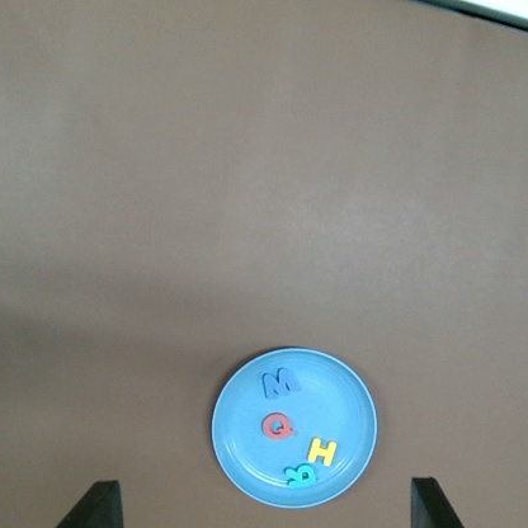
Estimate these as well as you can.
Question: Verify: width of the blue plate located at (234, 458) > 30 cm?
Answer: no

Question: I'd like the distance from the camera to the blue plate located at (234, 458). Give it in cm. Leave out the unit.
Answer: 59.8

